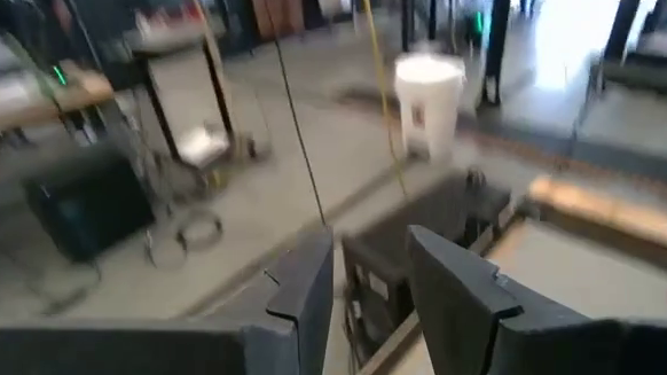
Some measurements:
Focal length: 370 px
Input: Find the distance between the surface at column 277, row 154 and the surface at column 242, row 176. Give it in m.
Output: About 0.39 m.
Input: Check whether the distance from the camera to the surface at column 242, row 176 exceeds 5 m. True or false?
Output: false
Input: How far is the surface at column 277, row 154 from me, looking through this camera, in m?
Output: Close to 3.15 m.
